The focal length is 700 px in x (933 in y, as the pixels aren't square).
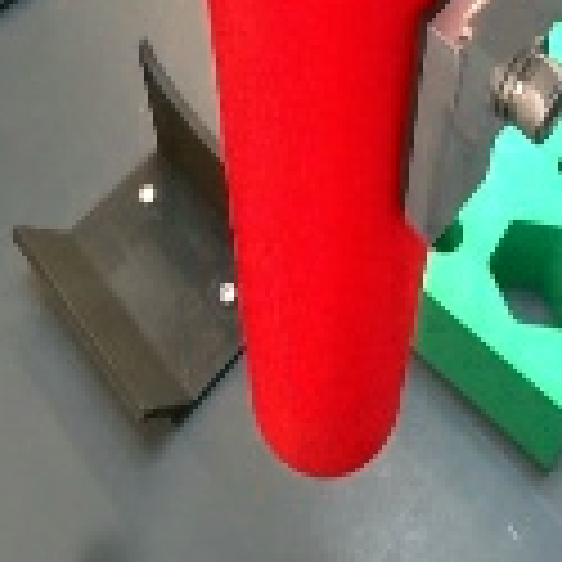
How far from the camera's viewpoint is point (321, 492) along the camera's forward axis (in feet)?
1.202

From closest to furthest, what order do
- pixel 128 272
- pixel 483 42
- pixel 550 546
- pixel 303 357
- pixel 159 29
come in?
pixel 483 42, pixel 303 357, pixel 550 546, pixel 128 272, pixel 159 29

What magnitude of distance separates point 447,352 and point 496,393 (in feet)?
0.098

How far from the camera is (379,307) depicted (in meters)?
0.167

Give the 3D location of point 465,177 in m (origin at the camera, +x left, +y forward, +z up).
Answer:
(-0.035, 0.133, 0.015)

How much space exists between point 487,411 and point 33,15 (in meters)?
0.385

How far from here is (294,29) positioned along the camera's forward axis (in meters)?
0.113

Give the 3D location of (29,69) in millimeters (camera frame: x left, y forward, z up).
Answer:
(179, 498, 113)

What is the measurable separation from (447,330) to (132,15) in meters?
0.300

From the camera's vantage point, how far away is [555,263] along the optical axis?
0.381m

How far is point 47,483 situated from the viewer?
37.5 centimetres

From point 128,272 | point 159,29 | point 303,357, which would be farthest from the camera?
point 159,29

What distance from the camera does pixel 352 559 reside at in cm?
35.2

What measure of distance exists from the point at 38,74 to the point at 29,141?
47mm

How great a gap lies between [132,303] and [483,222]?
200 mm

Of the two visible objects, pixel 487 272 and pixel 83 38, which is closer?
pixel 487 272

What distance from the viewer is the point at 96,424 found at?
1.270 ft

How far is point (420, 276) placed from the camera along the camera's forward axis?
0.175 metres

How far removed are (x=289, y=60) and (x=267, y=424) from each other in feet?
0.389

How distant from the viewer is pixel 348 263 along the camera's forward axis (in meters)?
0.152

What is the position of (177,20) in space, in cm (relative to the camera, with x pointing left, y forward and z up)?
(7.6, 51.2, 14.4)

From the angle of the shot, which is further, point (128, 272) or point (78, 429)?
point (128, 272)

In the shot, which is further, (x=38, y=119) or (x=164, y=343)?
(x=38, y=119)
